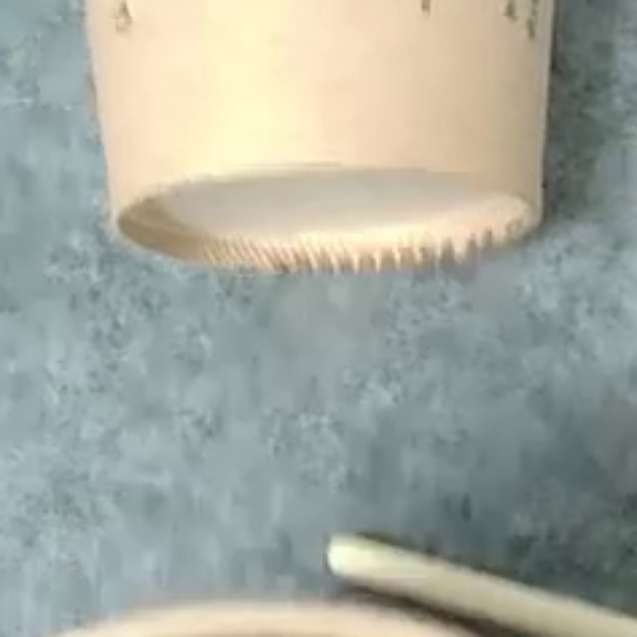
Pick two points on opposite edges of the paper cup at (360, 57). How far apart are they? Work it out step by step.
Real span ≈ 4.9 cm
Opposite edges: (92, 57), (549, 57)
Span in the image = 549 - 92 = 457 px
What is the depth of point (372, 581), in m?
0.155
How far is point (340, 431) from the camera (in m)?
0.161
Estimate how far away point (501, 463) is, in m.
0.157
